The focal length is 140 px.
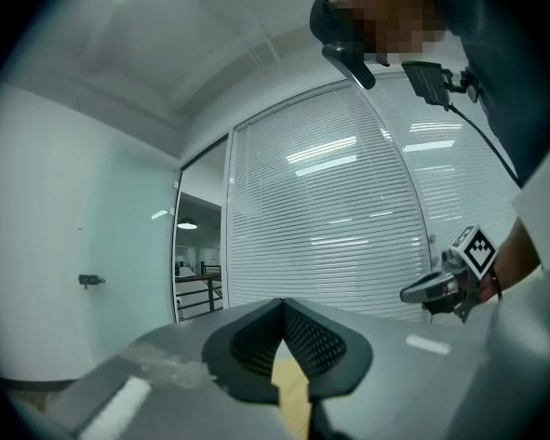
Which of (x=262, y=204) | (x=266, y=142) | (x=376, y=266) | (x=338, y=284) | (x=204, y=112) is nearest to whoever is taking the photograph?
(x=376, y=266)

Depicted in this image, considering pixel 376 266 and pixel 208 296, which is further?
pixel 208 296

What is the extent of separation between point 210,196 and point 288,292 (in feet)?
6.54

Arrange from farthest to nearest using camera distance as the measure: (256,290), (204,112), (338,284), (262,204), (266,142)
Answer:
(204,112) > (266,142) > (262,204) > (256,290) > (338,284)

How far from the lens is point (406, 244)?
0.46m

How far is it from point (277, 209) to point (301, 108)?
0.78 m

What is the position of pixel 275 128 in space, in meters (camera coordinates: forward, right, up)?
(0.934, 0.005, 0.671)

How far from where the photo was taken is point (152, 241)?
111.9cm

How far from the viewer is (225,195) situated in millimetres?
961

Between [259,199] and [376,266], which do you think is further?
[259,199]

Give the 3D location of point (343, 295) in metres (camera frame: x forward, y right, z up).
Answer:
(0.547, 0.311, -0.339)

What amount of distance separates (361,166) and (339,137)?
229mm

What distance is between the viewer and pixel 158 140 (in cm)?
132.0

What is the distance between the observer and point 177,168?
4.842 feet

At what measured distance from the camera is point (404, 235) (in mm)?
473

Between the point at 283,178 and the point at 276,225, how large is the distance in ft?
0.94

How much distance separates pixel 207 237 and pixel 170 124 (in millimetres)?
1924

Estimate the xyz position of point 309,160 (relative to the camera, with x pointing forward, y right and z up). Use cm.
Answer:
(76.5, 19.7, 34.5)

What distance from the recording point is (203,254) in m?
2.25

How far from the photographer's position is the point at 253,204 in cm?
86.5

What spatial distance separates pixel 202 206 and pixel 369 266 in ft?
7.95

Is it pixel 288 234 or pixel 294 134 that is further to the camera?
pixel 294 134

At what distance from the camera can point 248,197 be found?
895 mm
